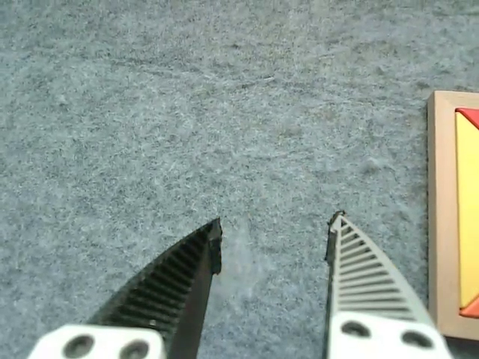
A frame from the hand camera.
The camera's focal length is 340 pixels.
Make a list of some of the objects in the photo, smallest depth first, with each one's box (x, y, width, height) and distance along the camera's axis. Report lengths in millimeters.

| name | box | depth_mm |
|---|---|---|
| orange triangle puzzle piece | [460, 295, 19, 23] | 150 |
| red triangle puzzle piece | [456, 108, 23, 21] | 170 |
| wooden puzzle tray | [427, 91, 52, 249] | 171 |

